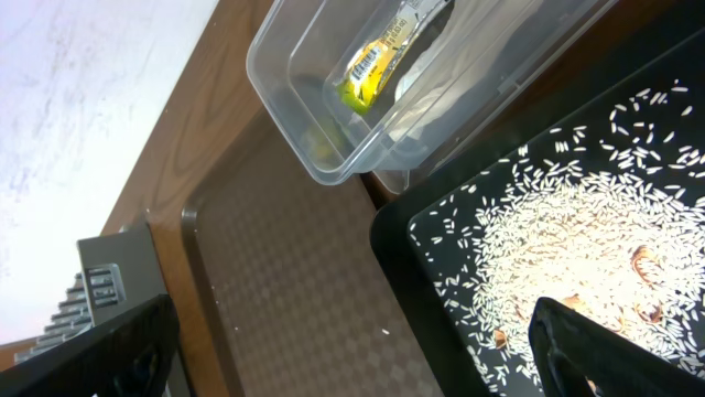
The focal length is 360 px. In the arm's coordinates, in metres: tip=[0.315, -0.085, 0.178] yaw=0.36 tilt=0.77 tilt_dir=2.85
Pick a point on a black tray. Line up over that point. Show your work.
Black tray: at (676, 27)
Going straight down, the gripper lands at: (516, 250)
Offset right in the picture ~ 0.080 m
Offset up in the picture ~ 0.127 m
Picture right, in the arm's axes = (cos(yaw), sin(yaw)) = (cos(0.36), sin(0.36)) = (0.936, 0.352)
Picture up, in the arm's axes = (-sin(yaw), cos(yaw)) = (-0.352, 0.936)
Move = offset right * picture right + offset up * picture up = 0.080 * (0.936, 0.352) + 0.127 * (-0.352, 0.936) = (0.030, 0.147) m
Target = tip + move = (0.315, -0.085) + (0.030, 0.147) = (0.345, 0.062) m
Distance to move = sqrt(0.030**2 + 0.147**2) = 0.150 m
Lined up to begin with (within 0.02 m)? 0.150 >= 0.02, so no
